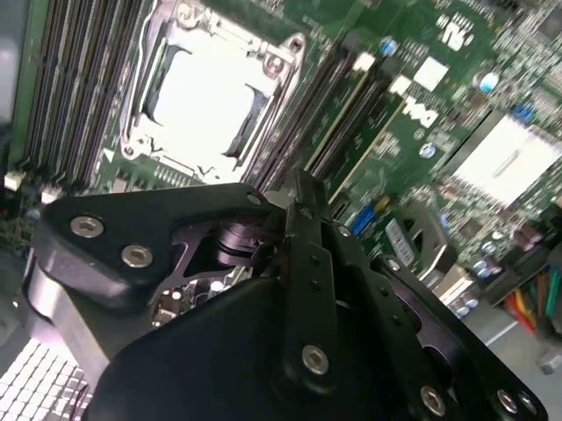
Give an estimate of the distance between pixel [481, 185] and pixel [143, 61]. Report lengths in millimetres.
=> Approximately 195 millimeters.
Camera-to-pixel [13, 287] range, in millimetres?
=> Approximately 222 millimeters.
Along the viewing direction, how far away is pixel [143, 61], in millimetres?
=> Approximately 171 millimeters.
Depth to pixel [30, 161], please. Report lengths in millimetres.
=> Approximately 199 millimeters.
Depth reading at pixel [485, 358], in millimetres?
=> Approximately 95 millimeters.
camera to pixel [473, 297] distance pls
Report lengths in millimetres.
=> Approximately 249 millimeters.
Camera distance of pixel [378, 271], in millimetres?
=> Approximately 121 millimeters.
